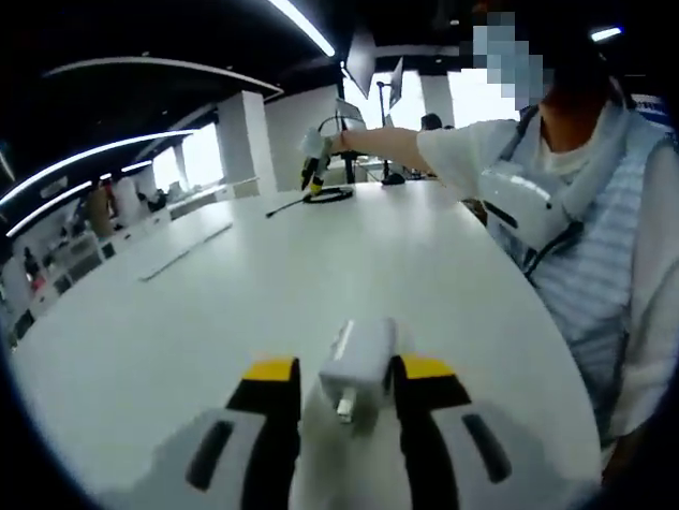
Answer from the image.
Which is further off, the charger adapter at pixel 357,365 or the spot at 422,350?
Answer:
The spot at 422,350
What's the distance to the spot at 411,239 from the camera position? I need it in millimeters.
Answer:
320 millimeters
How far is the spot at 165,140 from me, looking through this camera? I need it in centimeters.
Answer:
422.2 centimeters
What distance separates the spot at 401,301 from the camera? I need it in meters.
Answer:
0.200 meters
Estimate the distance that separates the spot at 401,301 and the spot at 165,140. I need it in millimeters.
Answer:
7053 millimeters
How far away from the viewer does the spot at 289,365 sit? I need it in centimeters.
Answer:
9.6 centimeters
